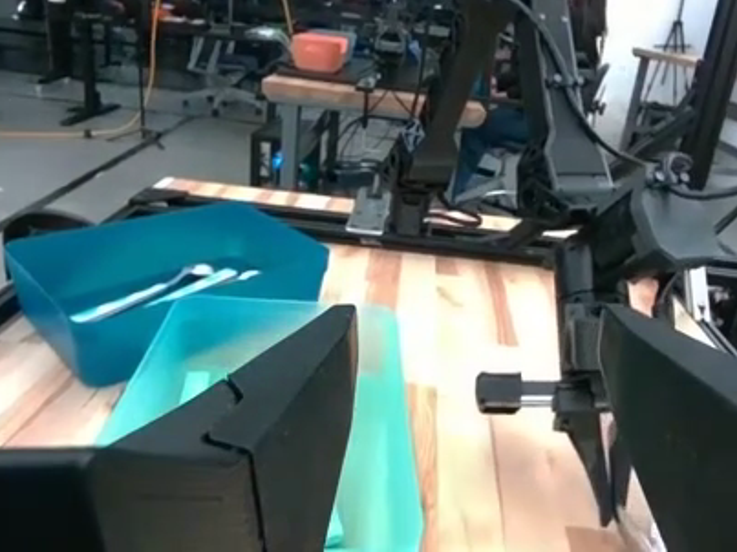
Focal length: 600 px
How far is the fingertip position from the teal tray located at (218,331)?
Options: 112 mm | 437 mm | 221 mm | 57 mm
437 mm

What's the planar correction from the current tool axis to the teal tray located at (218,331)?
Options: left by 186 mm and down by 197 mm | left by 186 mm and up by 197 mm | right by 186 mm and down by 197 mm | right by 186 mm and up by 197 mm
left by 186 mm and down by 197 mm

